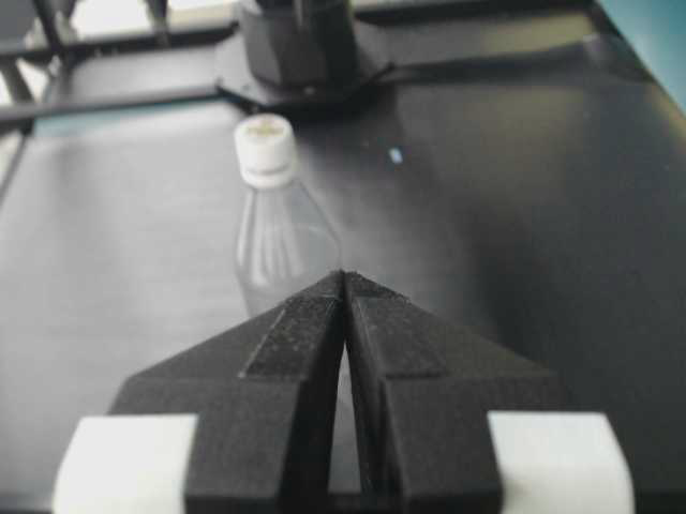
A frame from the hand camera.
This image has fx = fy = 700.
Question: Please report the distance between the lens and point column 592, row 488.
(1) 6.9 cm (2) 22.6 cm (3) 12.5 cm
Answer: (1)

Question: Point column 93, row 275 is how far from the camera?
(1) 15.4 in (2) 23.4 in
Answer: (2)

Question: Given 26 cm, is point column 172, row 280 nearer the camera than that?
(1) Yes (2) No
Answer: (2)

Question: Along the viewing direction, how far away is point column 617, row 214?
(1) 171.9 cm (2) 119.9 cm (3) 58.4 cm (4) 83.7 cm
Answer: (3)

